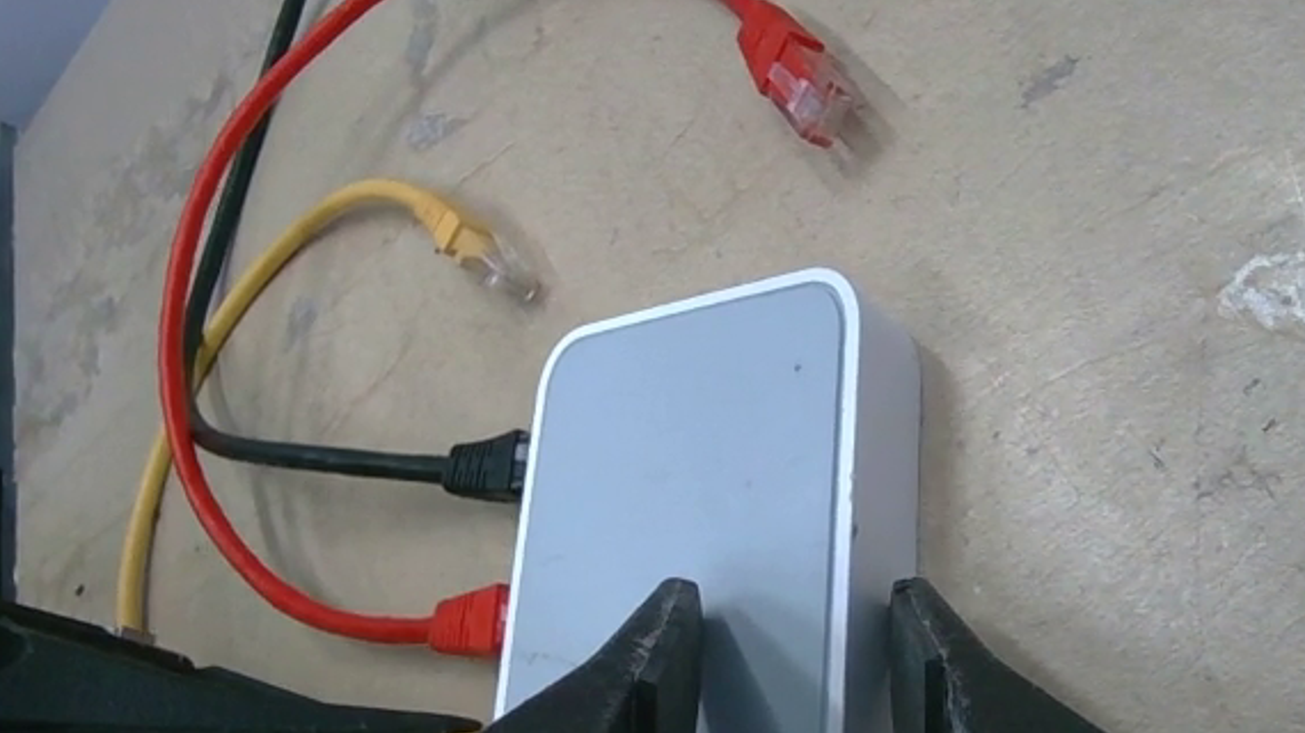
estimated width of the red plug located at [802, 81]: 15mm.
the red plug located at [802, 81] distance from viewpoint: 189mm.
